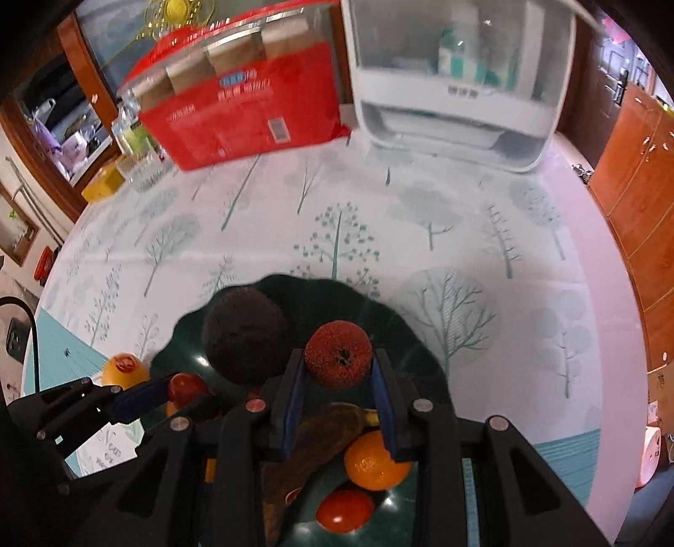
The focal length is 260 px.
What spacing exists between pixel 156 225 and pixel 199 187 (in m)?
0.086

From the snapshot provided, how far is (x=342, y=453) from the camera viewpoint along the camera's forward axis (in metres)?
0.146

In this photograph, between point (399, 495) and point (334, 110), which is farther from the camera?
point (334, 110)

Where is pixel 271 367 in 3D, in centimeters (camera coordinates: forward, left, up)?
(14.9, 4.1, -4.8)

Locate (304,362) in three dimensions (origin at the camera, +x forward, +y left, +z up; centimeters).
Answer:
(11.3, 1.5, -3.3)

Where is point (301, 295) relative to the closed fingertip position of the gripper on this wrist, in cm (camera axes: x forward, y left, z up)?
(6.0, 2.8, 3.2)

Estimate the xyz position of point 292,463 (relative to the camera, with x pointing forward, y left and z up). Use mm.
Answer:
(120, 26, -99)

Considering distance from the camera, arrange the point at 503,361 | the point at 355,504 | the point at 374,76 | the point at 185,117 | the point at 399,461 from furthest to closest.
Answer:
1. the point at 185,117
2. the point at 374,76
3. the point at 503,361
4. the point at 355,504
5. the point at 399,461

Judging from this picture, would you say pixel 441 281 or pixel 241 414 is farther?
pixel 441 281

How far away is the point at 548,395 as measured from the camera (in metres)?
0.143

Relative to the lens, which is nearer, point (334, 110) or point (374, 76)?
point (374, 76)

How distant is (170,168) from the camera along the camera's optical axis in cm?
38.4

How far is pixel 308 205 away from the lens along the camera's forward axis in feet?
0.869

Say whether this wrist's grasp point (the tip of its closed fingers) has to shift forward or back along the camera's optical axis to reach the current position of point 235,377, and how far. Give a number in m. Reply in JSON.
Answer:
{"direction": "forward", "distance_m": 0.020}

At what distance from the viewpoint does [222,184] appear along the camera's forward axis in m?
0.313

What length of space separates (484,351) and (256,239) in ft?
0.772

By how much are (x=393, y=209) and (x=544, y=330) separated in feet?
0.614

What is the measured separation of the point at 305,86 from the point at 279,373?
307 millimetres

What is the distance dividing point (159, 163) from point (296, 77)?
0.329m

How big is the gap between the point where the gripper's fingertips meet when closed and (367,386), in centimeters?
5.0

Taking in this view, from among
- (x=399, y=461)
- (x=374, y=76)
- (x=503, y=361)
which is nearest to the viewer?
(x=399, y=461)

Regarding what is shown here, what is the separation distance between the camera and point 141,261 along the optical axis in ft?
0.892

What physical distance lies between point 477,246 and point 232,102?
1.079 feet

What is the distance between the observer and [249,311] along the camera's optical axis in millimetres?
149

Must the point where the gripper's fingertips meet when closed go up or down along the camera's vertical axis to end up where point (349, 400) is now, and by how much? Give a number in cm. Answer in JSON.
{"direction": "down", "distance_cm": 3.8}

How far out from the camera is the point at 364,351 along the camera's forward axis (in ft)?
0.366

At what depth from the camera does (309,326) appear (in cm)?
18.6
